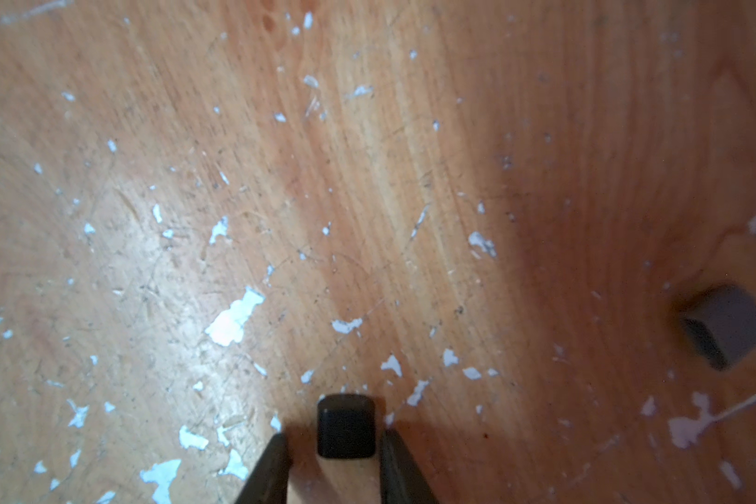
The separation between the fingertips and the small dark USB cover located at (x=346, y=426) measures 0.3 inches.
